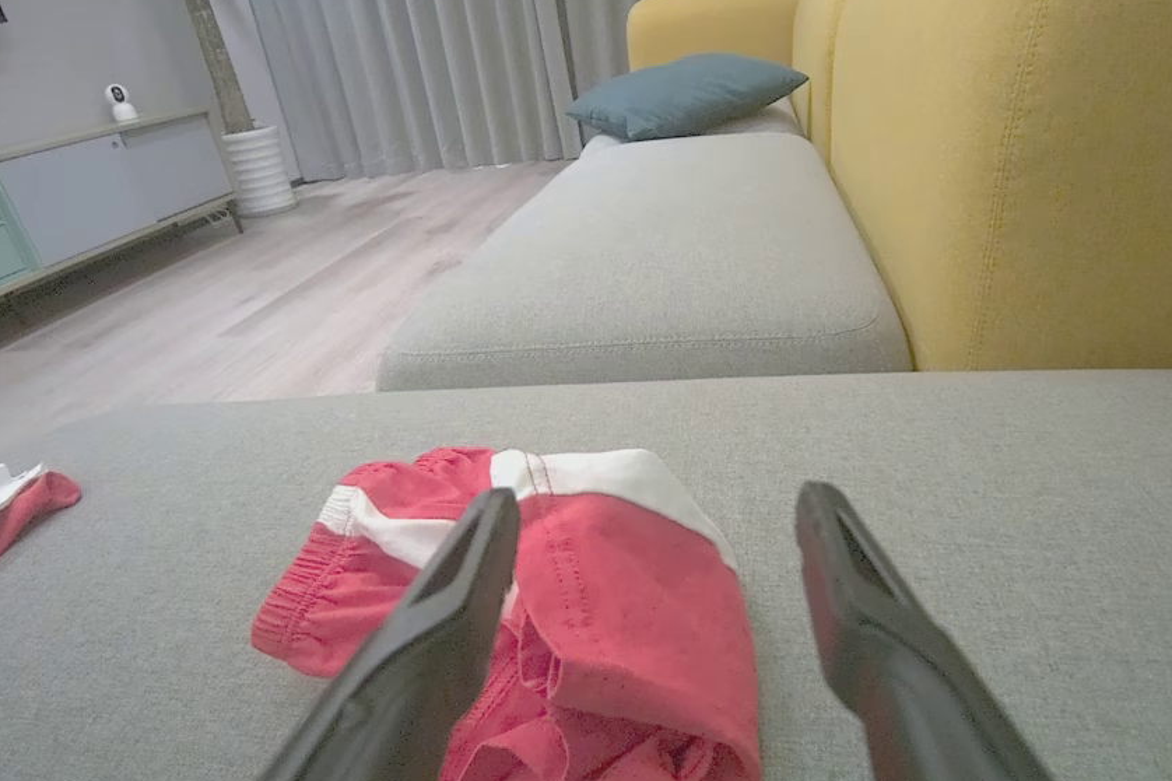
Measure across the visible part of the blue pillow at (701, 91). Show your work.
Actual size ≈ 52.3 cm
Edge pixels: (586, 124), (787, 67)
Apparent size = √((787 − 586)² + (124 − 67)²) = 209 px
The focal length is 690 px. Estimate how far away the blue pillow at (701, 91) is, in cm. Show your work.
Depth = focal length × actual size ÷ apparent size = 690 × 52.3 ÷ 209 = 172.7 cm
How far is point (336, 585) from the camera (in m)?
0.27
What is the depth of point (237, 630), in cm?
32.0
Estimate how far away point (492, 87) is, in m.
3.57
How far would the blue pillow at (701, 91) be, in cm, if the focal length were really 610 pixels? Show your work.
Depth = focal length × actual size ÷ apparent size = 610 × 52.3 ÷ 209 = 152.6 cm
